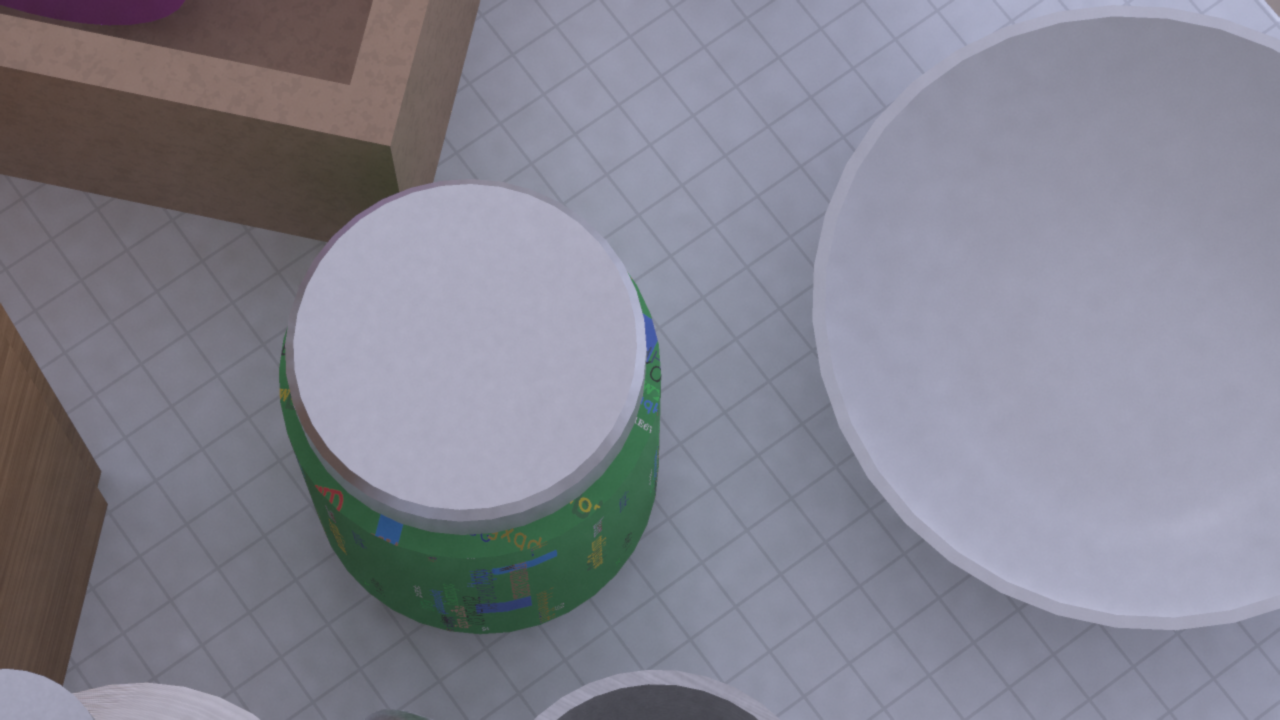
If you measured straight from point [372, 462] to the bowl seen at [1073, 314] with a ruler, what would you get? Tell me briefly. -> ~0.200 m
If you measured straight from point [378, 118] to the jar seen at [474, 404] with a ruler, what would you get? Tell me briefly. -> ~0.083 m
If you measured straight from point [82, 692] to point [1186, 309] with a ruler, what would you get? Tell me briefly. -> ~0.327 m
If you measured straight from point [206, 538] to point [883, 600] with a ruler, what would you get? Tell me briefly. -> ~0.165 m
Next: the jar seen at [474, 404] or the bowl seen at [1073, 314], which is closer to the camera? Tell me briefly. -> The jar.
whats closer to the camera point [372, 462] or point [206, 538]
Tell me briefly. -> The nearer one is point [372, 462].
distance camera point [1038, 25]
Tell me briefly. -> I'd say 0.733 m.
